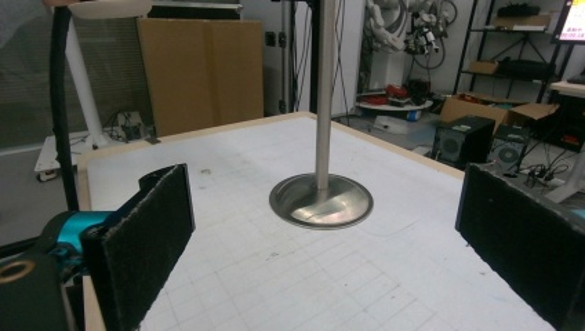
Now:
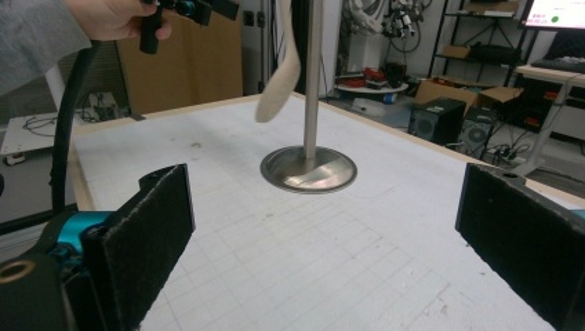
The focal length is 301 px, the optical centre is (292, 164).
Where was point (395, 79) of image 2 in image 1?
[419, 96]
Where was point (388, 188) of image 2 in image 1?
[407, 224]
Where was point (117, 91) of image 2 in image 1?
[144, 110]
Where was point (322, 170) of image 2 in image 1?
[335, 201]
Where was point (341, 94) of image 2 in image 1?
[363, 112]
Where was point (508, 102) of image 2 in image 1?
[542, 119]
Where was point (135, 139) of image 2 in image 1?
[146, 165]
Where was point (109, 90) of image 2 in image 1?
[137, 109]
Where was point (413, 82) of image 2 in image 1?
[437, 98]
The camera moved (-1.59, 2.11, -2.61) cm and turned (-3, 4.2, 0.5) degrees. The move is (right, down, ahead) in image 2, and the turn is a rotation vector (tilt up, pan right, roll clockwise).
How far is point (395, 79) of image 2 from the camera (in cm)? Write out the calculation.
In image 1: (419, 96)
Lens distortion: small
With the camera's turn undone = (419, 96) rotated by (3, -4.2, -0.5) degrees = (395, 80)
Shift in y = 80 − 79 = 1 px, too small to triangulate
Depth ≈ 333.5 cm
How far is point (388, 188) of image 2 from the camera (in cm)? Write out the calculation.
In image 1: (407, 224)
Lens distortion: small
With the camera's turn undone = (407, 224) rotated by (3, -4.2, -0.5) degrees = (382, 206)
Shift in y = 206 − 188 = 18 px
Pixels from centre = 206 − 164 = 42 px
Depth = (focal length × move down − pixels from centre × move ahead) ÷ shift = (301 × 2.11 − 42 × (-2.61)) ÷ 18 = (635.11 − (-109.62)) ÷ 18 = 744.73 ÷ 18 = 41.4 cm
